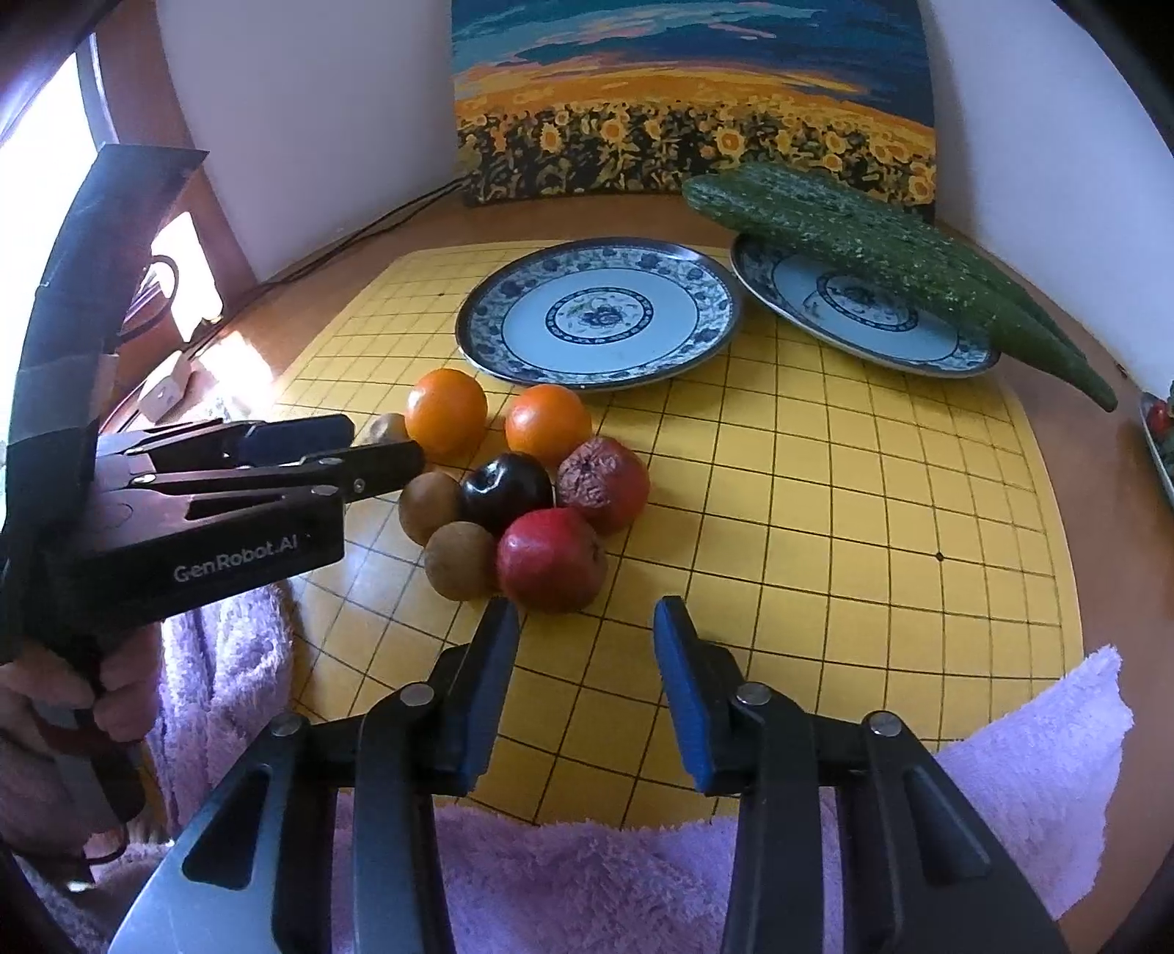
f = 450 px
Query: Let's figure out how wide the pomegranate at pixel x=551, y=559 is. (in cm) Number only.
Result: 3.0
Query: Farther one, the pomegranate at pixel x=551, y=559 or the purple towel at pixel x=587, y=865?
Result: pomegranate
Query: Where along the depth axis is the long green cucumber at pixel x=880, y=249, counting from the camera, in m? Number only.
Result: 0.172
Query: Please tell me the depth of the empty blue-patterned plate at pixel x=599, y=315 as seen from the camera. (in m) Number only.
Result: 0.220
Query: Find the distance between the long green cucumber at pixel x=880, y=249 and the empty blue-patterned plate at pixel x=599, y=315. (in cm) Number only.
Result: 15.8
